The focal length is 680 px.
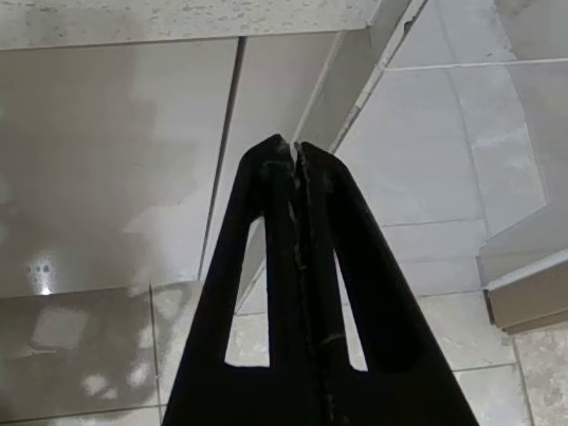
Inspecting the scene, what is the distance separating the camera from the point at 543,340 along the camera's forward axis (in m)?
1.184

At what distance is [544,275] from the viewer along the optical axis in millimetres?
1027

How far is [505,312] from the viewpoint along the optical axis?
3.736 ft

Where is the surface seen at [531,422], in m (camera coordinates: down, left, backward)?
(0.340, -0.400, -1.152)

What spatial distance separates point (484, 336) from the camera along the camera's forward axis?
1.160m

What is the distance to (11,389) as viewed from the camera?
3.541ft

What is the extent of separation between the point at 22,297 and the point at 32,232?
1.490 ft

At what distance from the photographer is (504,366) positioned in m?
1.156

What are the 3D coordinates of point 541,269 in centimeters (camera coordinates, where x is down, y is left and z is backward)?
(8.1, -37.2, -102.8)

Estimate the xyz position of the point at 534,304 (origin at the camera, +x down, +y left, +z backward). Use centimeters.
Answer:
(13.8, -37.4, -106.3)

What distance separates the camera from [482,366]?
114.9 centimetres

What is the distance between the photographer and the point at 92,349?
3.658 ft

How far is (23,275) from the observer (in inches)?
36.29
